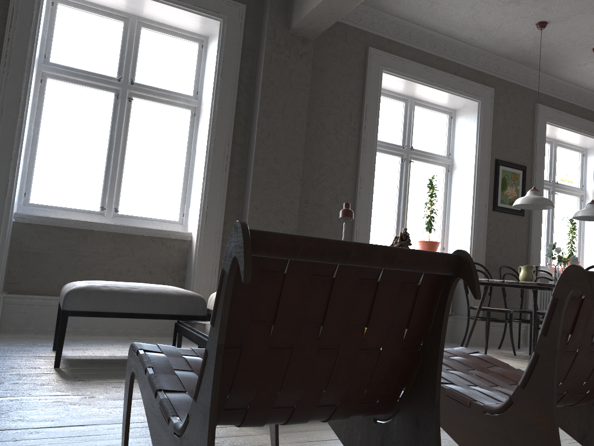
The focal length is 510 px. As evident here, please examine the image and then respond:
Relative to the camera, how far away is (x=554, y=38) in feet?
17.7

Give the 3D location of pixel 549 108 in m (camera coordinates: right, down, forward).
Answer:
(2.91, -1.45, 6.48)

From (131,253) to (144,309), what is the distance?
136 cm

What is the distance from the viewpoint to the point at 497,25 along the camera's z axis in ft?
17.1

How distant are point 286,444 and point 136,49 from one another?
3.85 metres

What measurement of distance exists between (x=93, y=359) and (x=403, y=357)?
2635mm

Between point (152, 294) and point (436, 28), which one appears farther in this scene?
point (436, 28)

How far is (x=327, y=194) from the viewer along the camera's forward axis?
495 centimetres

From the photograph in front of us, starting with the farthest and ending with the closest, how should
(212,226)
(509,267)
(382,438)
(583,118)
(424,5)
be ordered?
1. (583,118)
2. (509,267)
3. (424,5)
4. (212,226)
5. (382,438)

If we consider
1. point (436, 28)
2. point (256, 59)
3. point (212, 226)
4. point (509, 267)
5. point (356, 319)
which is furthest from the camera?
point (509, 267)

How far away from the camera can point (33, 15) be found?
381 centimetres

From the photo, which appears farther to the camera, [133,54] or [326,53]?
[326,53]

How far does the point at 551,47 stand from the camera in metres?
5.61

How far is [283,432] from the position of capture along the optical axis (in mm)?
2051

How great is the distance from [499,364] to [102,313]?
217cm

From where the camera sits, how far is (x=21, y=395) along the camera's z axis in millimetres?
2250

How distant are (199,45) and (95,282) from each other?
8.71ft

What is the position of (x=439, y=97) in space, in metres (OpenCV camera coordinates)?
(1.38, -1.44, 5.90)

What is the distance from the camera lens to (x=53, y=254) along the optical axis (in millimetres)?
4016

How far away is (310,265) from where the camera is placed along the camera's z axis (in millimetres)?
958

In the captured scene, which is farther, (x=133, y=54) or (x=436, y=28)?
(x=436, y=28)

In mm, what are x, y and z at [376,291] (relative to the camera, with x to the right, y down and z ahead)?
(117, 140, 1046)

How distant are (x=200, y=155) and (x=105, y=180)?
2.69ft
